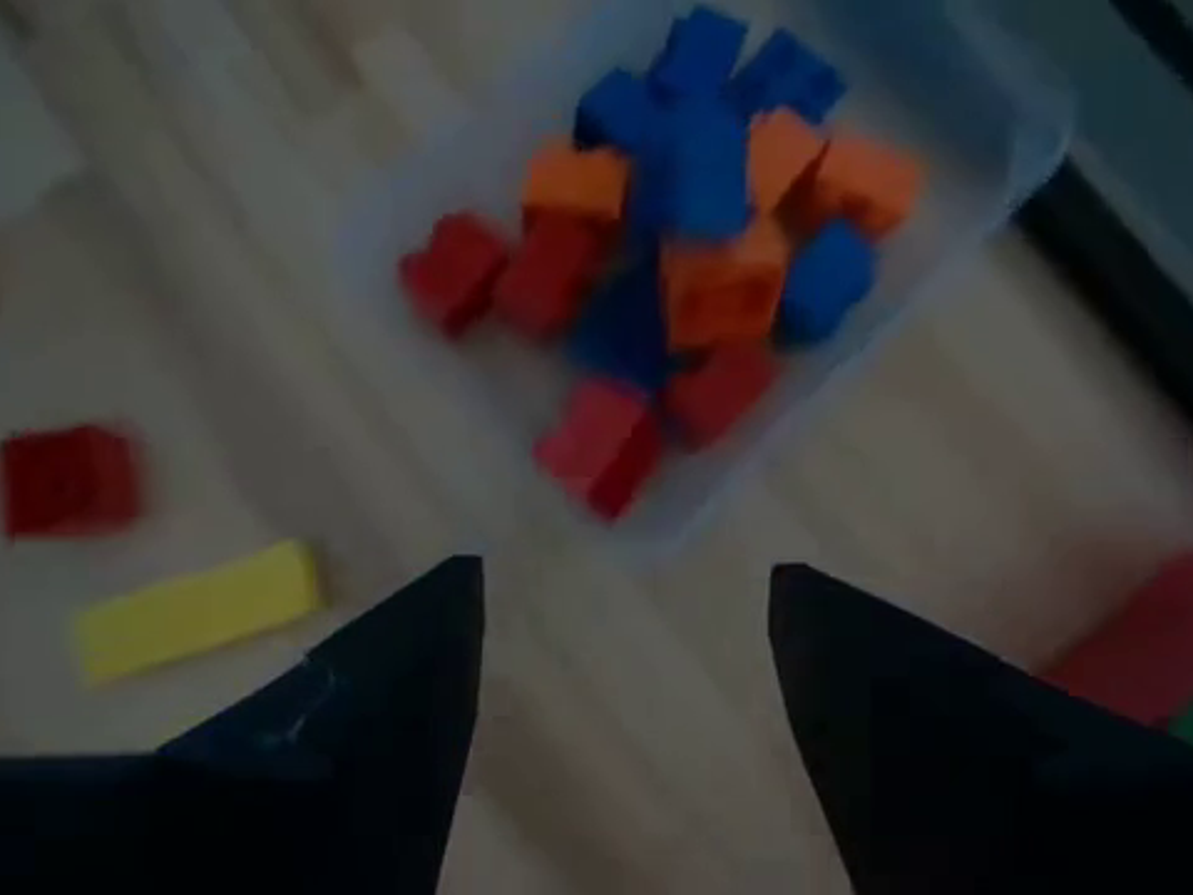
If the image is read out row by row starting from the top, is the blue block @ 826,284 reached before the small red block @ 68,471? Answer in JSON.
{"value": "yes"}
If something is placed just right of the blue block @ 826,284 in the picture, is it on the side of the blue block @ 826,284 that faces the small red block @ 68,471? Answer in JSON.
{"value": "no"}
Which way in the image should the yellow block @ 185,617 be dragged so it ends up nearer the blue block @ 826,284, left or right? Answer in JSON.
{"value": "right"}
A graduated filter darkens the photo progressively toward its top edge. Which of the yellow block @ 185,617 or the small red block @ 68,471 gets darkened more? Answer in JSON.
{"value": "the small red block"}
